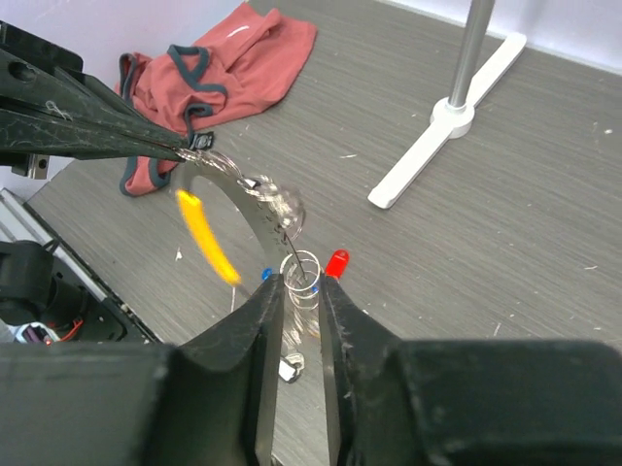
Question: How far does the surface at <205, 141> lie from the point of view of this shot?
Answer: approx. 0.637 m

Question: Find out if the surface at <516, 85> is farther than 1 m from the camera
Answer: no

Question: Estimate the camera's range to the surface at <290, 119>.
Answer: approx. 0.630 m

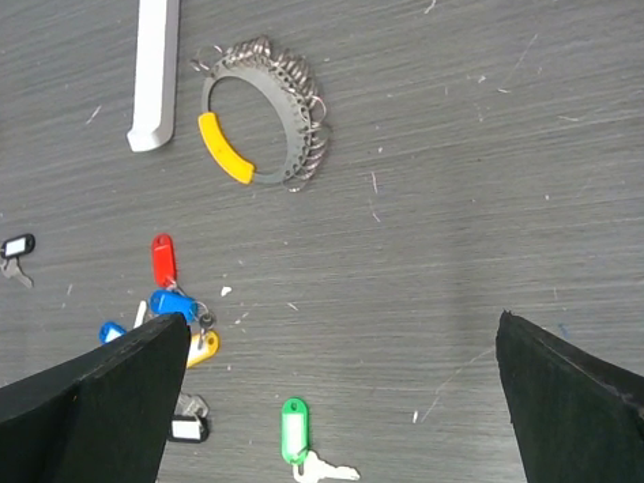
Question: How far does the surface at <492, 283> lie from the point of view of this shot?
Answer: approx. 0.350 m

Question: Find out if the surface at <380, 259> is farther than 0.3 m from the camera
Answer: yes

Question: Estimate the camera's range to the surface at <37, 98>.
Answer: approx. 0.581 m

